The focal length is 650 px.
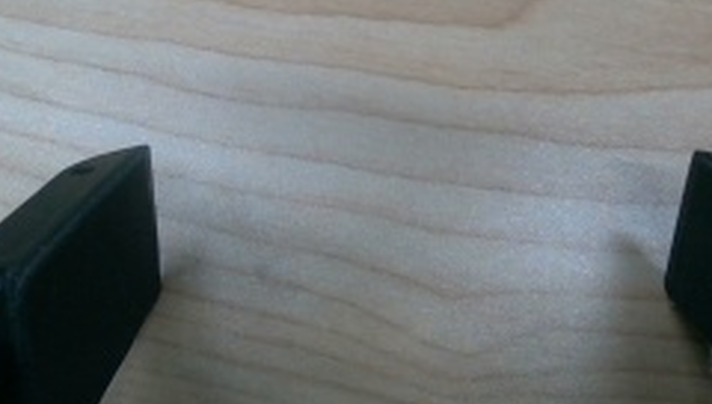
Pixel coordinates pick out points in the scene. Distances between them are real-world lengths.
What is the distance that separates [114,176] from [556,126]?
2.97 inches

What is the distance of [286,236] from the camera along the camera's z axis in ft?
0.349

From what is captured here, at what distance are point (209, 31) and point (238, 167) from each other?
0.031 meters

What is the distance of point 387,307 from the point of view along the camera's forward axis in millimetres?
102

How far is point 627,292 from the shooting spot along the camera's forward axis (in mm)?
103

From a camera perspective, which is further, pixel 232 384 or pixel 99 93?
pixel 99 93

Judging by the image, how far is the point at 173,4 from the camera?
0.412 ft

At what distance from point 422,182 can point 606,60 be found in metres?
0.044

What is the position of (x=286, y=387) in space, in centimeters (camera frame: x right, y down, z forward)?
(-1.0, 2.7, 9.7)

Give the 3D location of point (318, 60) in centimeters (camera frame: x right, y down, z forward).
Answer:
(-0.7, -2.7, 12.0)

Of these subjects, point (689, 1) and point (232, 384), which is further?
point (689, 1)

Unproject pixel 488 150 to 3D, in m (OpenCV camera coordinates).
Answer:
(0.023, -0.009, 0.113)

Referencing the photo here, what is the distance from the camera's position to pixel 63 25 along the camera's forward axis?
123 millimetres

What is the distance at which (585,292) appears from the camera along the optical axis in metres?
0.103

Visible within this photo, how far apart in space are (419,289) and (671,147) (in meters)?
0.052

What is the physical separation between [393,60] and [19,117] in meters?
0.069

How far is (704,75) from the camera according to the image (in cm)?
11.9

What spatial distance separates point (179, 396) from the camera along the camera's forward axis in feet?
0.317

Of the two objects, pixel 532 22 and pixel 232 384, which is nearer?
pixel 232 384

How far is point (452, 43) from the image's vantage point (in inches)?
4.80
